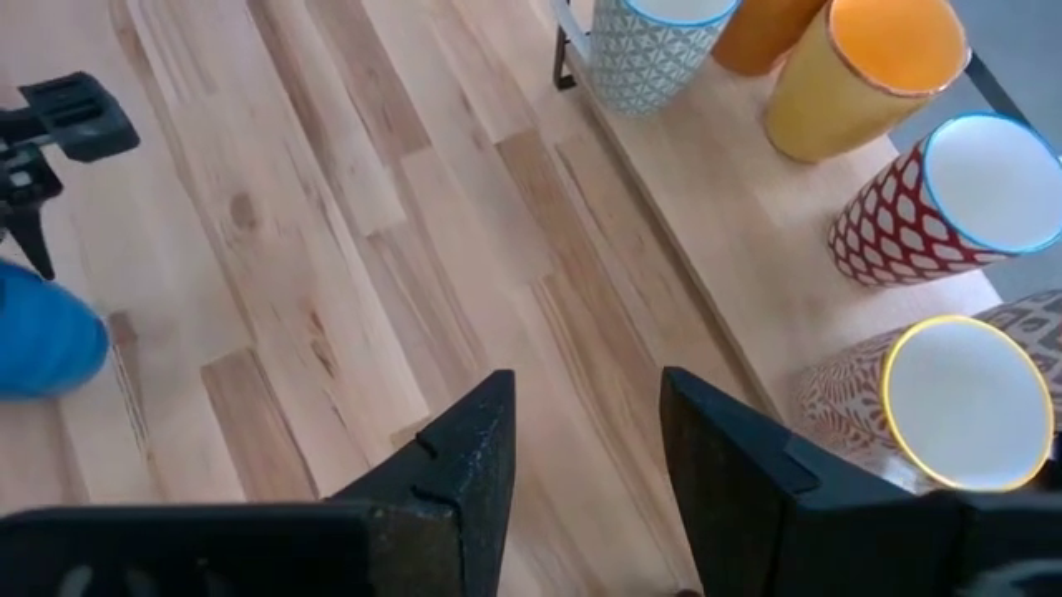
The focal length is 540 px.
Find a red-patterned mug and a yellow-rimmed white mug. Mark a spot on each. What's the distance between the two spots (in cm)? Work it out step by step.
Red-patterned mug: pixel (956, 209), depth ≈ 28.1 cm
Yellow-rimmed white mug: pixel (923, 405), depth ≈ 25.0 cm
Difference across the image ≈ 10.5 cm
Depth difference = 28.1 − 25.0 = 3.1 cm
Total distance = √(difference across the image² + depth difference²) = √(10.5² + 3.1²) = 10.9 cm
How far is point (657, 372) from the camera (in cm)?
40.1
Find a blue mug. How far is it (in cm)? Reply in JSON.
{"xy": [53, 332], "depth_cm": 30.8}
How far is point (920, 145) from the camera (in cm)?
29.7
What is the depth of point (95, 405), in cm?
36.3
